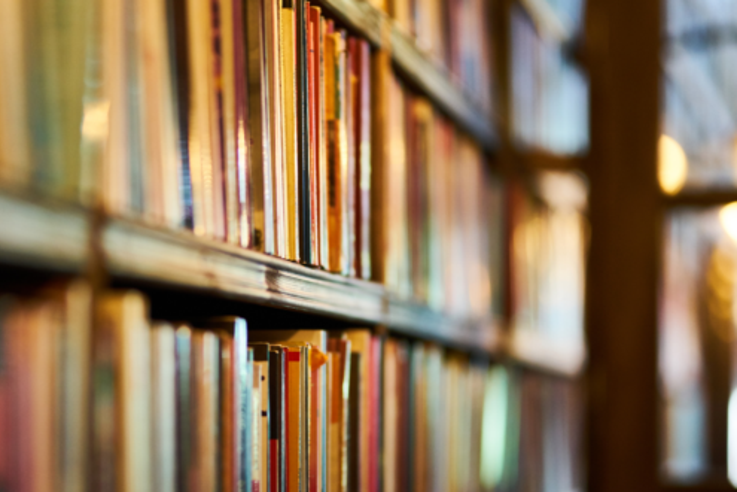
Operator: How much distance separates the camera from the red book seen at (362, 158)?
Robot: roughly 1337 millimetres
Operator: Quick one: depth of the point at (280, 361)?
Robot: roughly 1161 millimetres
Operator: Estimate the camera's range to the point at (60, 82).
Robot: roughly 909 millimetres
Operator: Work out whether the point at (597, 51) or the orange book seen at (337, 458) is the more distant one.
Robot: the point at (597, 51)
Operator: Tell me how far into the scene the yellow book seen at (289, 127) sits, measured from the camera.
Robot: roughly 1187 millimetres
Operator: What distance is the point at (289, 404) from the camera at?
Robot: roughly 1171 millimetres
